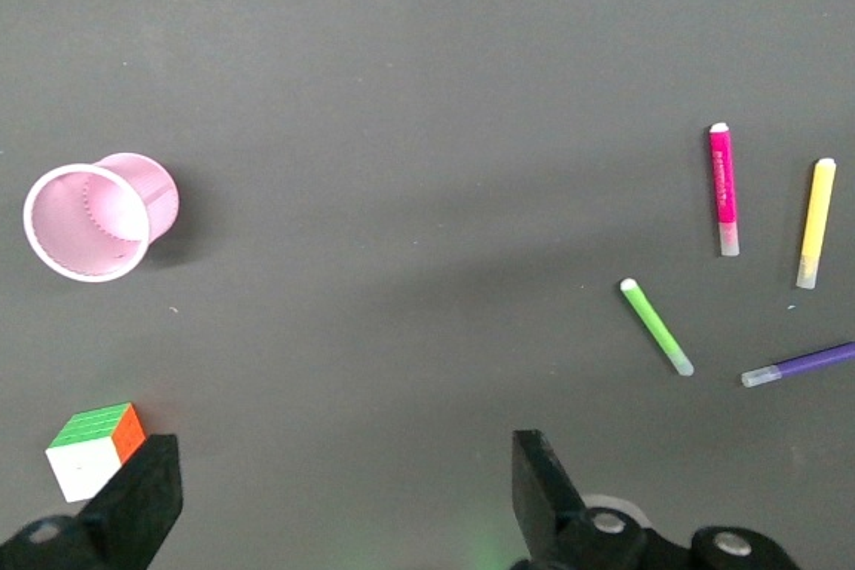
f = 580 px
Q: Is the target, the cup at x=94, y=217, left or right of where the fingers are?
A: left
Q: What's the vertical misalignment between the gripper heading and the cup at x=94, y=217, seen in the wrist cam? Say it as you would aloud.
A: six centimetres up
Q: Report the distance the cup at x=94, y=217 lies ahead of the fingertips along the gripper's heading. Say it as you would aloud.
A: thirty-five centimetres
